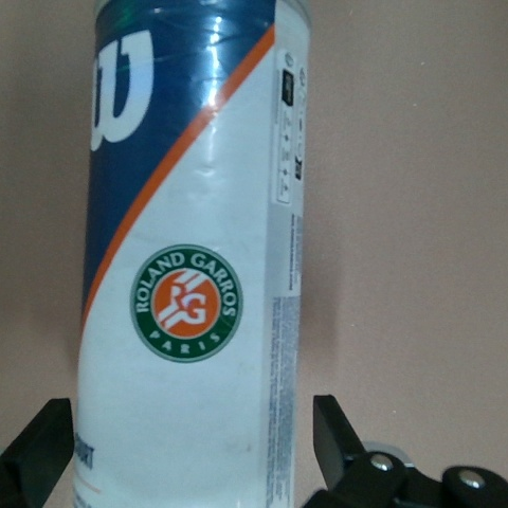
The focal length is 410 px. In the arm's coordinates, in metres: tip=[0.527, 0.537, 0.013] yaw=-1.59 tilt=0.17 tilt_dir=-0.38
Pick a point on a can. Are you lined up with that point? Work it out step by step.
Can: at (186, 404)
Where the gripper would land: (193, 404)
Gap right in the picture ≈ -0.002 m
Gap up in the picture ≈ 0.018 m
Picture right, in the arm's axes = (cos(yaw), sin(yaw)) = (cos(-1.59), sin(-1.59)) = (-0.019, -1.000)
Picture up, in the arm's axes = (-sin(yaw), cos(yaw)) = (1.000, -0.019)
Move = gap right × picture right + gap up × picture up = -0.002 × (-0.019, -1.000) + 0.018 × (1.000, -0.019) = (0.018, 0.002) m
Target = tip + move = (0.527, 0.537) + (0.018, 0.002) = (0.545, 0.539) m
Length of the move = √(0.018² + 0.002²) = 0.018 m
Lined up (within 0.02 m)? 0.018 < 0.02, so yes
